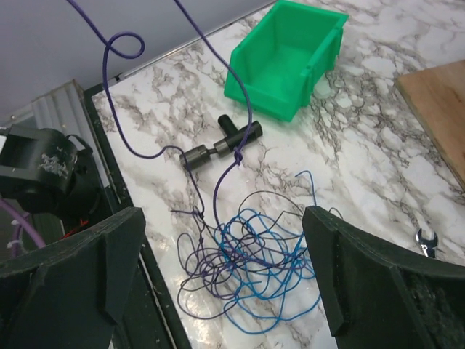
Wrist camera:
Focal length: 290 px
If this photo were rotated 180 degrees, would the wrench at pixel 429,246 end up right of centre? no
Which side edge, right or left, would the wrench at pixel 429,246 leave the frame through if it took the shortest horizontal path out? right
